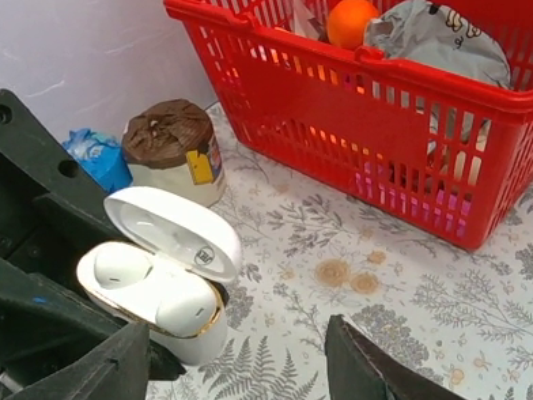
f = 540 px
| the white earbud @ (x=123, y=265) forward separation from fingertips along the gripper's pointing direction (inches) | 1 |
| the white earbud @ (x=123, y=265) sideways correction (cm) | 4 to the left |
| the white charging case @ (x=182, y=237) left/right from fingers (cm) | 2 to the left |
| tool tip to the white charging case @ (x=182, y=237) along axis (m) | 0.04 |
